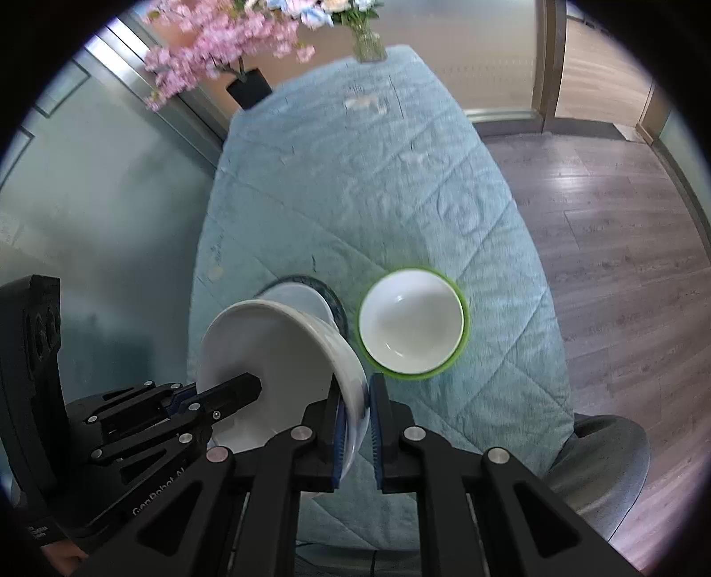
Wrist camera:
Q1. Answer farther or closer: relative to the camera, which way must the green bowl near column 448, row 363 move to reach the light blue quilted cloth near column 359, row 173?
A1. farther

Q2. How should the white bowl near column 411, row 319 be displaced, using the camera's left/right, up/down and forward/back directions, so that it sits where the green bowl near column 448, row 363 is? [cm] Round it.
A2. 3 to the right, 4 down and 4 back

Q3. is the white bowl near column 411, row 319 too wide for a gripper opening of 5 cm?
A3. yes

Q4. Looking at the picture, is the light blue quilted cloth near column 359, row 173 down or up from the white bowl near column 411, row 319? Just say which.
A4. up

